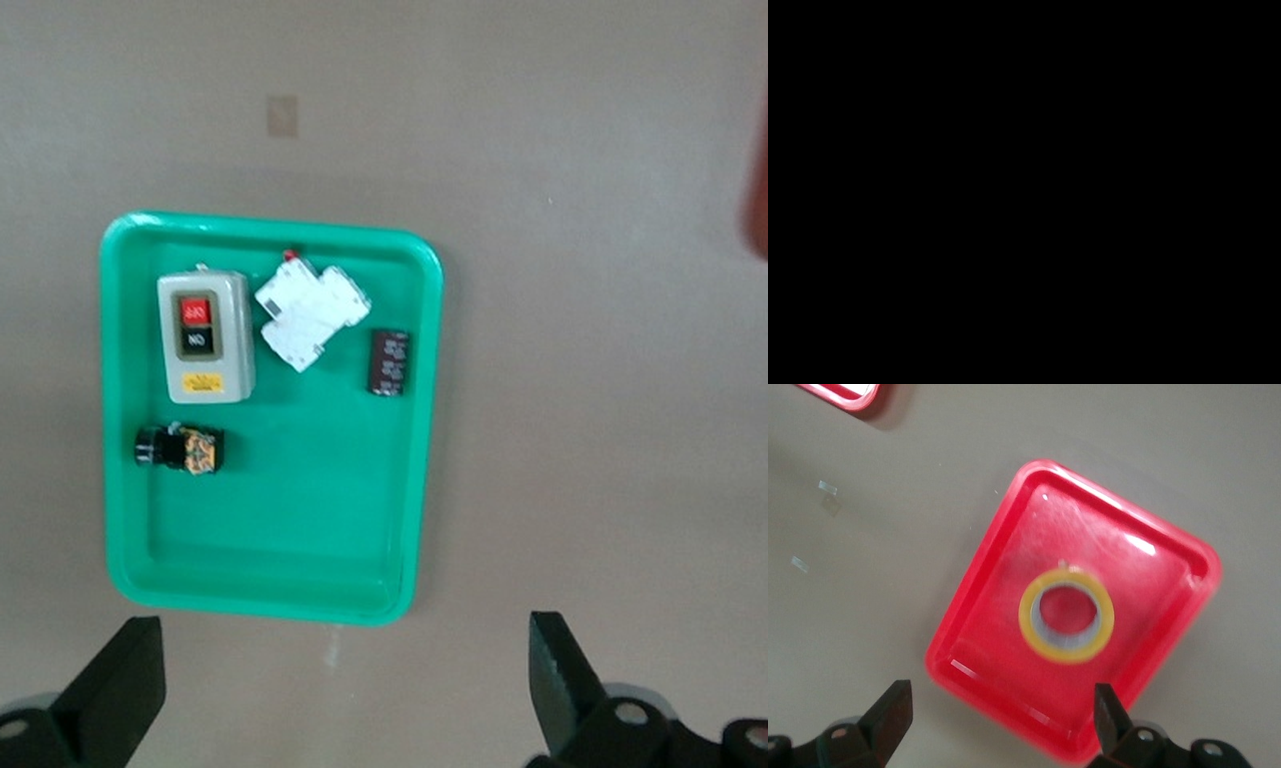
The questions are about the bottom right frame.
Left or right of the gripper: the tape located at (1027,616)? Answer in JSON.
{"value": "right"}
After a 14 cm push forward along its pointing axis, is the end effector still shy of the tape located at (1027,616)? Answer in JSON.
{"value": true}
